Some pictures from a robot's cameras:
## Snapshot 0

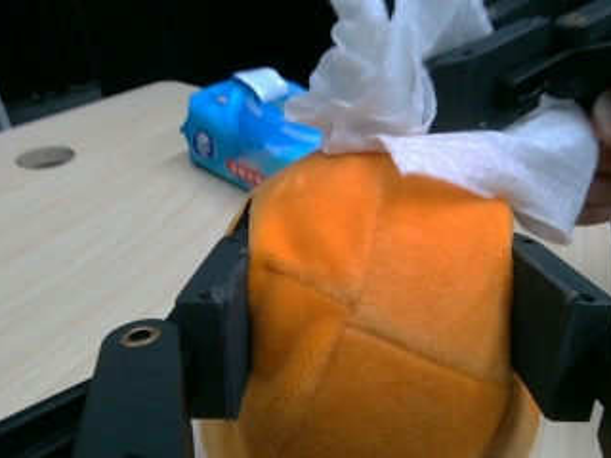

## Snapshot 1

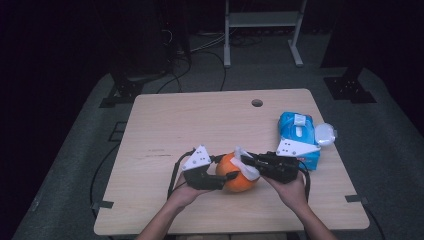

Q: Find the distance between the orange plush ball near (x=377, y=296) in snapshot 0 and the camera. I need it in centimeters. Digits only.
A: 7.4
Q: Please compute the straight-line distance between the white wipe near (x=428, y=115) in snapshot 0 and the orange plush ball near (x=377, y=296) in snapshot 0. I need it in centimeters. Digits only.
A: 5.2
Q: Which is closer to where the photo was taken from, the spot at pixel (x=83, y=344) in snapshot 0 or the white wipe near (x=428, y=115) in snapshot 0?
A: white wipe near (x=428, y=115) in snapshot 0
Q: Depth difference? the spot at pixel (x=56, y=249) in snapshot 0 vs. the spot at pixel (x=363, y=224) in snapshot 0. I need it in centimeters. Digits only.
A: 23.6
